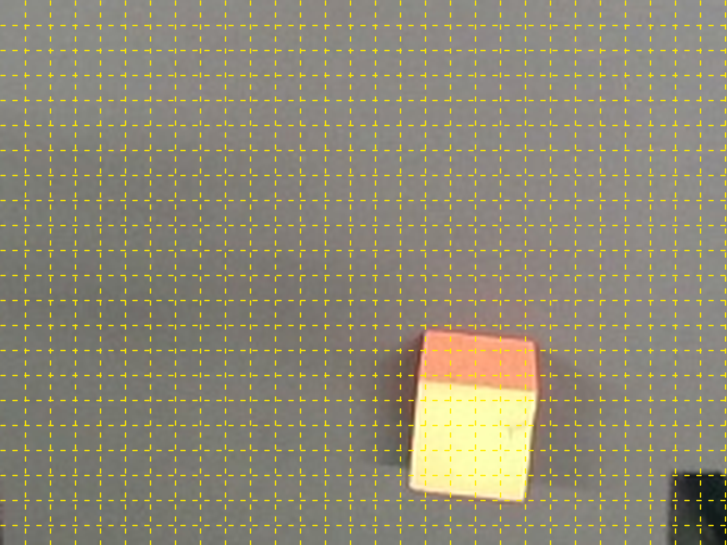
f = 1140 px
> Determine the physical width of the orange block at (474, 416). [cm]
About 6.3cm
